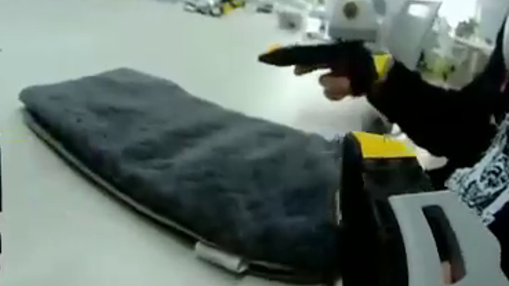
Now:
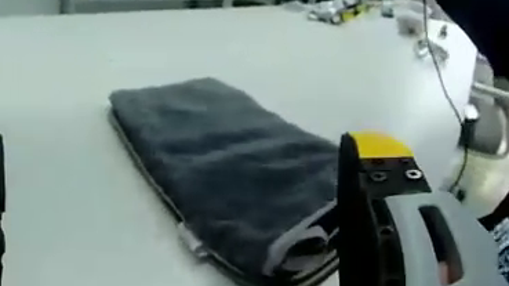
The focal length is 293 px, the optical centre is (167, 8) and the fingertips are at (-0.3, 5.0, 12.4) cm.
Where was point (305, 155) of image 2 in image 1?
[273, 142]
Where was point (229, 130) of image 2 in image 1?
[184, 124]
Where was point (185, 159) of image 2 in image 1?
[164, 162]
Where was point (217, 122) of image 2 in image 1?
[163, 117]
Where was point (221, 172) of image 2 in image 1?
[211, 172]
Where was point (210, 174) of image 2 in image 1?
[203, 178]
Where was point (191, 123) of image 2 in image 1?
[136, 120]
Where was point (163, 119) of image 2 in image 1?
[103, 117]
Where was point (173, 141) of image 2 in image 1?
[133, 143]
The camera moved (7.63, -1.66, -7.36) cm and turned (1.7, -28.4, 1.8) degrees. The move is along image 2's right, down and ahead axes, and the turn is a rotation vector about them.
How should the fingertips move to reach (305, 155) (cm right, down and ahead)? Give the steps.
Match in image 1: (273, 142)
Lens distortion: large, but it mostly cancels out here
With the camera's turn undone = (273, 142) rotated by (-1.7, 28.4, -1.8) degrees = (508, 205)
Parallax in x = 508 - 305 = 203 px
Pixels from centre = 508 - 167 = 341 px
Depth = (focal length × move right - pixels from centre × move ahead) / parallax = (293 × 7.63 - 341 × (-7.36)) / 203 = (2235.59 - (-2509.76)) / 203 = 4745.35 / 203 = 23.4 cm
Right of the camera ≈ 13.3 cm
Down from the camera ≈ 14.1 cm
From the fingertips = (right, down, depth) - fingertips = (13.3, 14.1, 23.4) - (-0.3, 5.0, 12.4) = (13.6, 9.1, 11.0) cm
If I closed now, would that point be between the fingertips? no
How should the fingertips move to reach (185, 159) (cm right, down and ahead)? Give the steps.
Match in image 1: (164, 162)
Lens distortion: large, but it mostly cancels out here
With the camera's turn undone = (164, 162) rotated by (-1.7, 28.4, -1.8) degrees = (329, 193)
Parallax in x = 329 - 185 = 144 px
Pixels from centre = 329 - 167 = 162 px
Depth = (focal length × move right - pixels from centre × move ahead) / parallax = (293 × 7.63 - 162 × (-7.36)) / 144 = (2235.59 - (-1192.32)) / 144 = 3427.91 / 144 = 23.8 cm
Right of the camera ≈ 1.6 cm
Down from the camera ≈ 13.5 cm
From the fingertips = (right, down, depth) - fingertips = (1.6, 13.5, 23.8) - (-0.3, 5.0, 12.4) = (1.9, 8.5, 11.4) cm
If I closed now, would that point be between the fingertips? no
